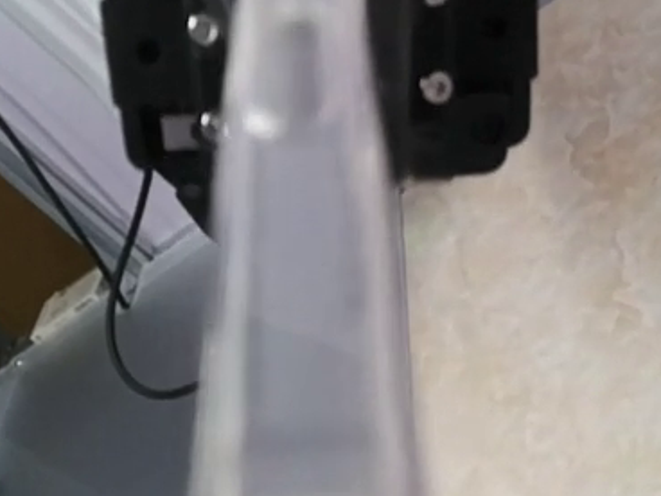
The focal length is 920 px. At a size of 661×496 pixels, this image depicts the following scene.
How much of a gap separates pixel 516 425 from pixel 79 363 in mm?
490

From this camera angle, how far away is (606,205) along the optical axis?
1.512 ft

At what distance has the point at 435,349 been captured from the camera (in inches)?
18.87

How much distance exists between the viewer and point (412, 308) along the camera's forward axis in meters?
0.518

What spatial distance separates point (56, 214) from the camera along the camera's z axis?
0.790 m

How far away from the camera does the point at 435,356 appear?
0.476 m

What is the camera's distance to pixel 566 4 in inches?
24.87

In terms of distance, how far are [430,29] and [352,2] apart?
0.385 ft

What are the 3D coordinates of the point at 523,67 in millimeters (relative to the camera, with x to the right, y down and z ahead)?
(45, -42, 208)

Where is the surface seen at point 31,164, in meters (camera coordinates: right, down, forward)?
(-0.247, -0.069, 0.734)

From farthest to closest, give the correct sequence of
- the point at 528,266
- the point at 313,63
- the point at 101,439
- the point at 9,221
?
the point at 9,221 > the point at 101,439 > the point at 528,266 > the point at 313,63

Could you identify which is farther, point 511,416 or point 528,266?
point 528,266

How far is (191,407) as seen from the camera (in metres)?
0.608

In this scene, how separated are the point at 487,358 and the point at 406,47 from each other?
0.309 metres

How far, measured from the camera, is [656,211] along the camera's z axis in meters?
0.433

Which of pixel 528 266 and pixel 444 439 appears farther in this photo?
pixel 528 266

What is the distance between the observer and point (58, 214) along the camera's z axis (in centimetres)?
79.0

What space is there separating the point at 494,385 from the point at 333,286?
396 mm

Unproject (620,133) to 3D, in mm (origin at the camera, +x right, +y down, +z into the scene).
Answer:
(160, -63, 492)

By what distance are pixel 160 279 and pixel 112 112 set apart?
0.151 m

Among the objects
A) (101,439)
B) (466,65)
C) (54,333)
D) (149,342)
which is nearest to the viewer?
(466,65)

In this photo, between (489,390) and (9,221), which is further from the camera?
(9,221)

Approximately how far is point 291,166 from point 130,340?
0.718m
